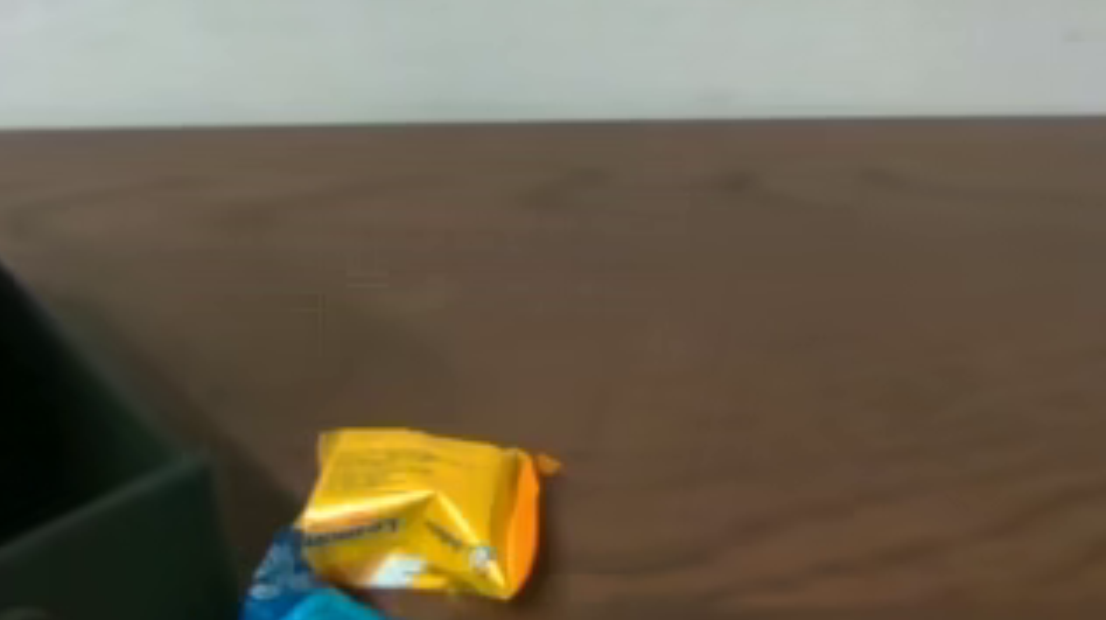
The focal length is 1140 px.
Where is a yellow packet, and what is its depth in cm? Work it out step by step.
Location: (414, 523)
Endpoints: (313, 497), (538, 534)
Apparent size = sqrt((538 - 313)^2 + (534 - 497)^2) = 228 px
Real size: about 6.2 cm
Distance = focal length * real size / apparent size = 1140 * 6.2 / 228 = 31.0 cm
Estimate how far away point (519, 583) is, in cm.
30.3
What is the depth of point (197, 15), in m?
0.582
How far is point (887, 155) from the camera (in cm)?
57.2
